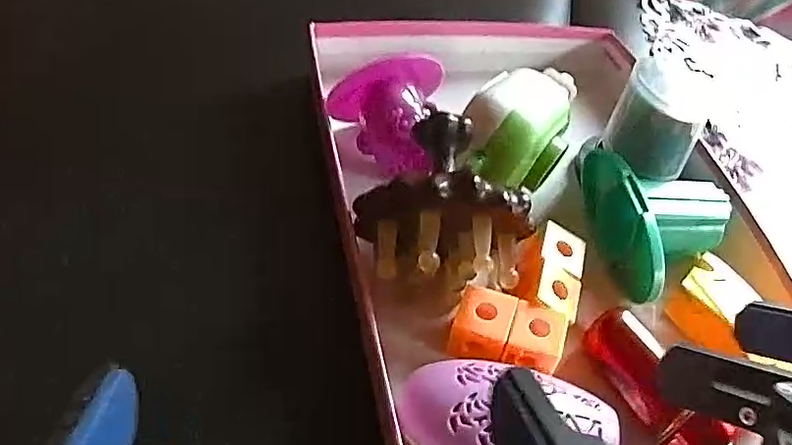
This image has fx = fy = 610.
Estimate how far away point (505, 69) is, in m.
0.34
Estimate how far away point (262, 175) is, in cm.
28.5
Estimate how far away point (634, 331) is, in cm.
19.5
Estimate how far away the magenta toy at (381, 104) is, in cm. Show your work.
True span ≈ 4.7 cm
Edge pixels: (374, 160), (389, 56)
Span in the image = √((389 - 374)² + (160 - 56)²) = 105 px
Depth = focal length · true span / span in the image = 610 · 4.7 / 105 = 27.3 cm
